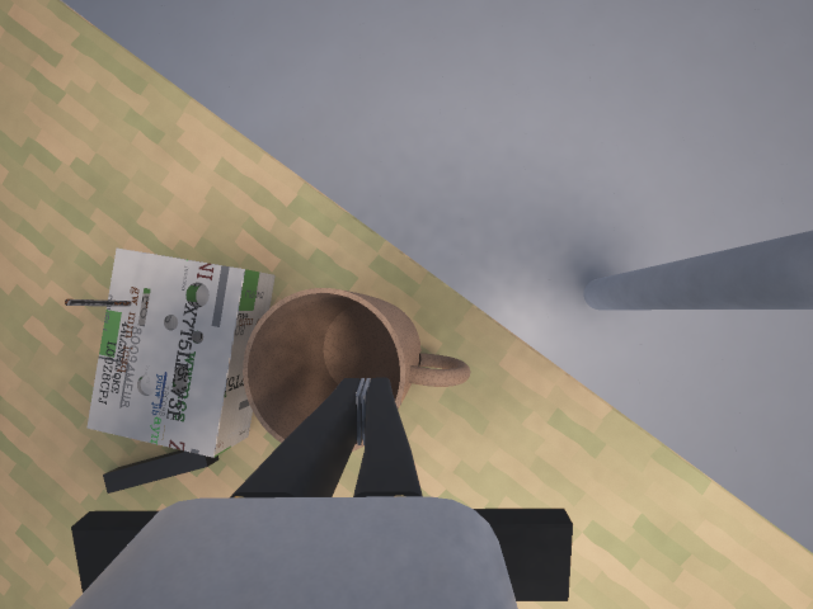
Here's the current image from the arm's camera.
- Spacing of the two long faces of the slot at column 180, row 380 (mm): 12
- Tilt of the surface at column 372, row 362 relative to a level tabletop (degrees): 0
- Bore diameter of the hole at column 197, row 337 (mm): 10
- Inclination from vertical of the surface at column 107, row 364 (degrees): 90
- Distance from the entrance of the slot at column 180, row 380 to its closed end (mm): 12
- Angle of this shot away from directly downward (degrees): 7
